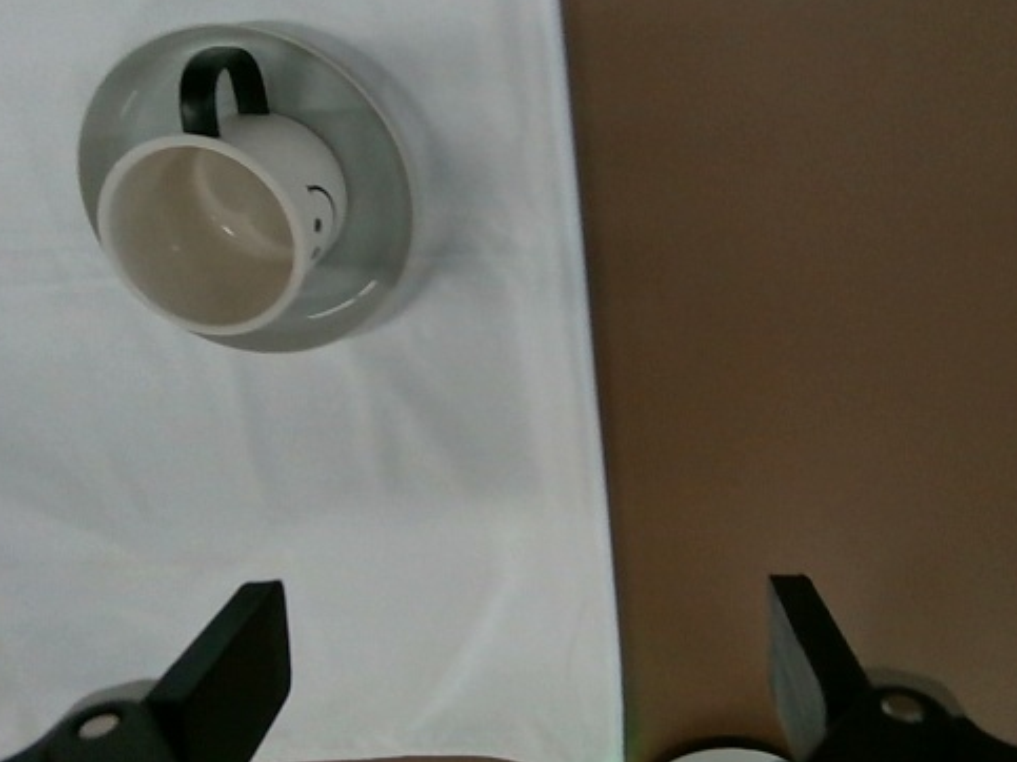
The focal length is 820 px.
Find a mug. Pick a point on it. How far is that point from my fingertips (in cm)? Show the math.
Where the fingertips would meet: at (528, 592), depth ≈ 16.4 cm
Mug: at (220, 213), depth ≈ 45.4 cm
Forward = object depth - fingertip depth = 45.4 - 16.4 = 29.0 cm
Right of the fingertips ≈ -19.2 cm
Down from the fingertips ≈ -10.6 cm
Distance = sqrt(forward^2 + right^2 + down^2) = sqrt(29.0^2 + (-19.2)^2 + (-10.6)^2) = 36.4 cm
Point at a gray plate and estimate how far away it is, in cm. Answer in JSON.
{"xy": [135, 108], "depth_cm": 42.4}
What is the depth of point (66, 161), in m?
0.453
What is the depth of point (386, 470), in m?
0.525
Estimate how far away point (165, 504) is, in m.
0.547
